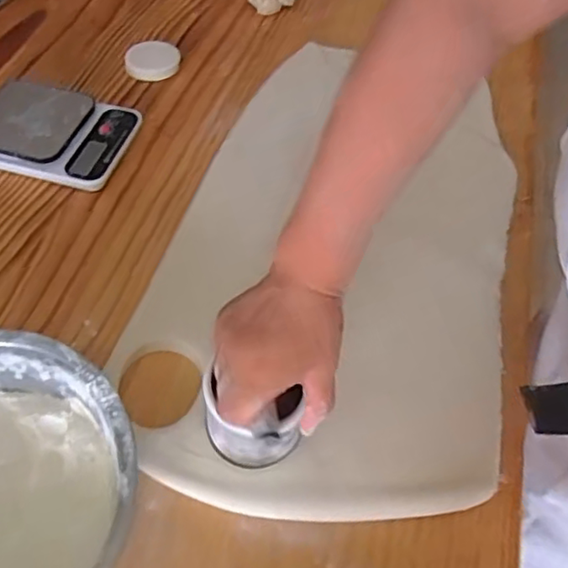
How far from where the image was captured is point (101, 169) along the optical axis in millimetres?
634

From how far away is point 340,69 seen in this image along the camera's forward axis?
0.731 metres

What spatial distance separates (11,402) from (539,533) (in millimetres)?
446

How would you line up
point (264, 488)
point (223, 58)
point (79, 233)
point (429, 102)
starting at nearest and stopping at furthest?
point (429, 102) < point (264, 488) < point (79, 233) < point (223, 58)

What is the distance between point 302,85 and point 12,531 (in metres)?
0.541

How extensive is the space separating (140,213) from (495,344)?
14.19 inches

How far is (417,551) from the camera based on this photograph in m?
0.454

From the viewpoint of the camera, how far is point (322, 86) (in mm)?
708

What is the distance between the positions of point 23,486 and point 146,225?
0.283 m

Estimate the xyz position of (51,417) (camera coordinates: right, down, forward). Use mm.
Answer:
(-175, 100, 459)

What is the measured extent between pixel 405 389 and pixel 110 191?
1.168ft

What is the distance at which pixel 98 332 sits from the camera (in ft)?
1.780

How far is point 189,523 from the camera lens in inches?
17.88

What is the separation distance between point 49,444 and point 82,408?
0.110ft

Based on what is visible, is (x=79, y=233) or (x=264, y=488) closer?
(x=264, y=488)

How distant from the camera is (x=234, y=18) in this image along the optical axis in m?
0.811

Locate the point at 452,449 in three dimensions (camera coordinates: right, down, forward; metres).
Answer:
(0.125, 0.122, 0.487)

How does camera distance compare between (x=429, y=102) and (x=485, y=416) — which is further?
(x=485, y=416)

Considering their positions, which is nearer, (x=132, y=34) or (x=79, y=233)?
(x=79, y=233)

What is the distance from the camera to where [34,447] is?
445 mm

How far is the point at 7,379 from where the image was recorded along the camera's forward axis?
0.466m

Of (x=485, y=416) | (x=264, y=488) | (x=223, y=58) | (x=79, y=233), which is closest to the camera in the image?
(x=264, y=488)

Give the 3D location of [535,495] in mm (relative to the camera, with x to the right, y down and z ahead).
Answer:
(199, 167, 530)
